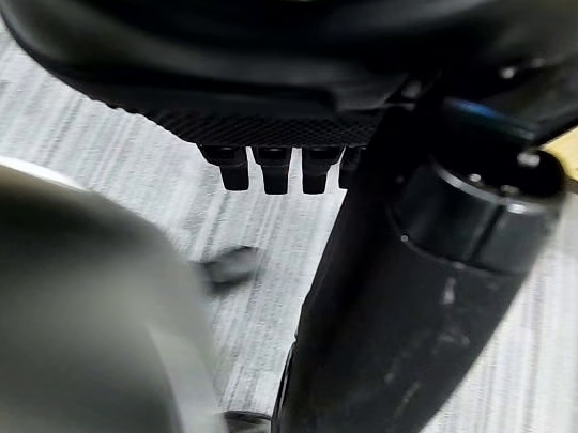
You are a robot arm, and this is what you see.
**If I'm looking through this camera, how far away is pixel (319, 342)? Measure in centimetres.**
6.5 cm

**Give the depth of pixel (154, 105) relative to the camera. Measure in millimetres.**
64 mm

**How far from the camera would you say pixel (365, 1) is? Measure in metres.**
0.044 m

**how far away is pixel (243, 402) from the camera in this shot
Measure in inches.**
22.1 in

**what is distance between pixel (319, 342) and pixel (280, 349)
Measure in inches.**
22.7 in

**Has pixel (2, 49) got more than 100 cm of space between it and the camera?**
Nope

